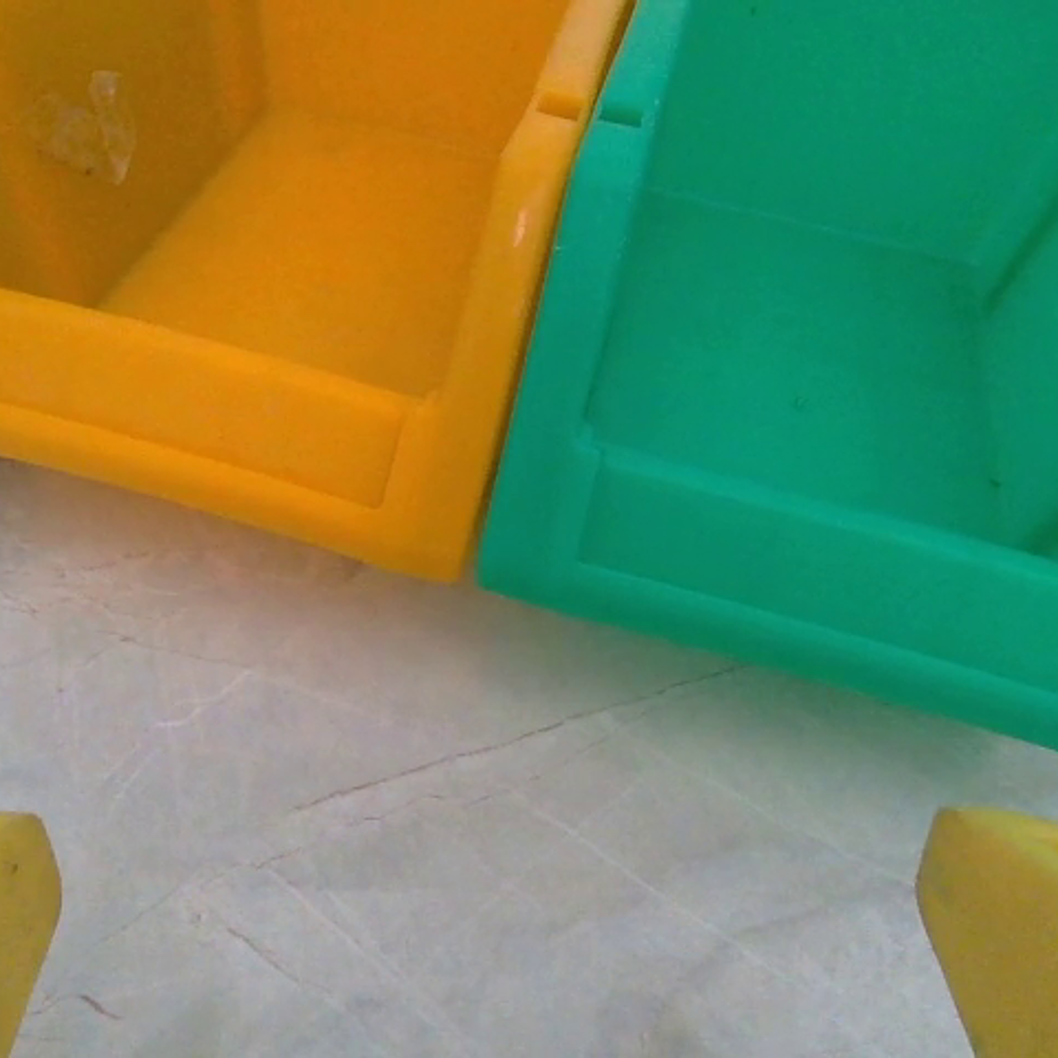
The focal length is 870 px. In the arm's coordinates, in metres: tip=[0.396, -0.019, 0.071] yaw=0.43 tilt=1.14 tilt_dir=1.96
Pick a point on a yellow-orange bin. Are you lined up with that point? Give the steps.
Yellow-orange bin: at (206, 254)
Where the gripper would land if lowered vertically: (455, 974)
Gap right in the image ≈ -0.067 m
Gap up in the image ≈ 0.170 m
Image right, in the arm's axes = (cos(yaw), sin(yaw)) = (cos(0.43), sin(0.43)) = (0.909, 0.417)
Image up, in the arm's axes = (-sin(yaw), cos(yaw)) = (-0.417, 0.909)
Move = gap right × image right + gap up × image up = -0.067 × (0.909, 0.417) + 0.170 × (-0.417, 0.909) = (-0.132, 0.127) m
Target = tip + move = (0.396, -0.019) + (-0.132, 0.127) = (0.264, 0.108) m
Length of the move = √((-0.132)² + 0.127²) = 0.183 m
Lined up (within 0.02 m)? 0.183 ≥ 0.02, so no
